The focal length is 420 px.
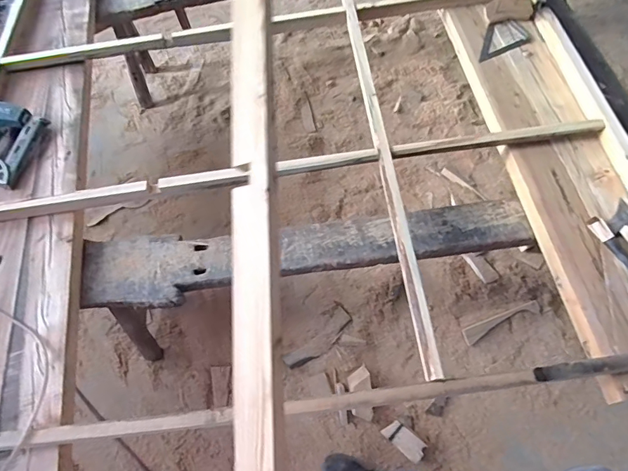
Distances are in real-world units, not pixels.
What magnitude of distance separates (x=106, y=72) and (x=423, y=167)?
1.734m

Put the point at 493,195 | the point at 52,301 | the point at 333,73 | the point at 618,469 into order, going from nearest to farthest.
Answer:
the point at 52,301, the point at 618,469, the point at 493,195, the point at 333,73

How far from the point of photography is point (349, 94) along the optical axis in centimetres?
207.4

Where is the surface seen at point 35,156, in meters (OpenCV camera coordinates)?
(-0.863, -0.244, 1.307)

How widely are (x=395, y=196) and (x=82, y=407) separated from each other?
1.259 m

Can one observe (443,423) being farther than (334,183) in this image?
No

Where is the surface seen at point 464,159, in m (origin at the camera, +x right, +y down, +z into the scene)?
(0.641, -0.327, 1.804)

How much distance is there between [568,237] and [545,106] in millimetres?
457

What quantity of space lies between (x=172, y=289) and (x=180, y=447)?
1.948 ft

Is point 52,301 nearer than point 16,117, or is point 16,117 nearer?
point 52,301

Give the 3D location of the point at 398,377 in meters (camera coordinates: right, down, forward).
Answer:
(0.287, 0.484, 1.441)

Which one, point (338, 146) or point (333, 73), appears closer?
point (338, 146)

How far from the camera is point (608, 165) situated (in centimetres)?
115.0

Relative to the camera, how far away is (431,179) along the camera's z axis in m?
1.765

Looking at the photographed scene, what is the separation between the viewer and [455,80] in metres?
2.046

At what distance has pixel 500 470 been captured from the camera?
4.262 feet

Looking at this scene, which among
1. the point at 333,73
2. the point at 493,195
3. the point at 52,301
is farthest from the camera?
the point at 333,73

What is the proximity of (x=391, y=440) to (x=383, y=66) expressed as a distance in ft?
5.561

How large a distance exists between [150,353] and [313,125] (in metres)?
1.196

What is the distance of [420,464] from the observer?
127.8 cm

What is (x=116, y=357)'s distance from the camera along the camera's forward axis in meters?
1.521

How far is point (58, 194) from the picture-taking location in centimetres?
124.2

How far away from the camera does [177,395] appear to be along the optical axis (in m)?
1.449
